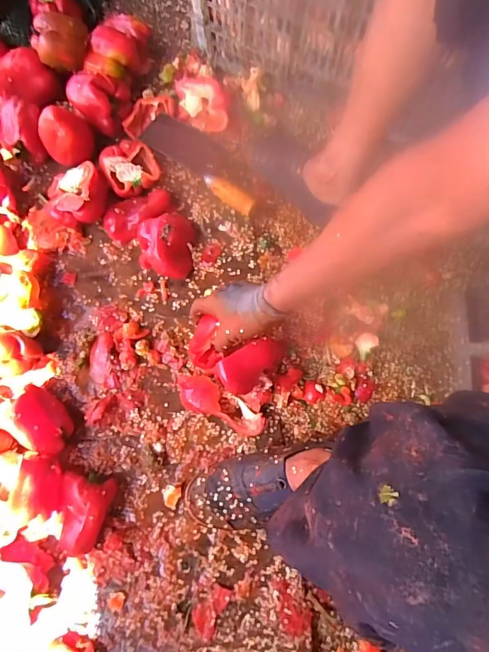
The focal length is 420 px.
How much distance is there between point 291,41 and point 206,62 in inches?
7.69

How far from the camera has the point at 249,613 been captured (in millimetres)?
540

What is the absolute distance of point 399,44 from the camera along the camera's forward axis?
0.464m

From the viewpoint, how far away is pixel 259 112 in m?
0.715

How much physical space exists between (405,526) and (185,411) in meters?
0.465

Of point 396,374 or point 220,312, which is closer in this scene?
point 220,312

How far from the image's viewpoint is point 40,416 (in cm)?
56.2

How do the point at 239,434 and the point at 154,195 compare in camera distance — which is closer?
the point at 239,434

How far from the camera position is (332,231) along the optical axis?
0.393 metres

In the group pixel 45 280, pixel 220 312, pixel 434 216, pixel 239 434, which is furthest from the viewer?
pixel 45 280

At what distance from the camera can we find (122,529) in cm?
56.5

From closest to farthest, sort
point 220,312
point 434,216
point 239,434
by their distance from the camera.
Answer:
point 434,216 → point 220,312 → point 239,434

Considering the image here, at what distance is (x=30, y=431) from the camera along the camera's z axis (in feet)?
1.790

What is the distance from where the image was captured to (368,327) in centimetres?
65.0

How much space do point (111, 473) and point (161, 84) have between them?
2.219 feet

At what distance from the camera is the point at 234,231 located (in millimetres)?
682

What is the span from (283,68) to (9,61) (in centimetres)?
45.5

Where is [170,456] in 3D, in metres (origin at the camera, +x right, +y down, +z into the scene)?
(-0.105, 0.184, 0.594)

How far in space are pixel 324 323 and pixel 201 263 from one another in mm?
216

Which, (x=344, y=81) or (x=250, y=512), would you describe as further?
(x=344, y=81)

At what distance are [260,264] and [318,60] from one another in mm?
337

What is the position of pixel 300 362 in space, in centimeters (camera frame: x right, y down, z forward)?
(8.6, 5.5, 63.7)

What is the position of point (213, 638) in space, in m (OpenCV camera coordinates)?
(-0.039, 0.396, 0.531)
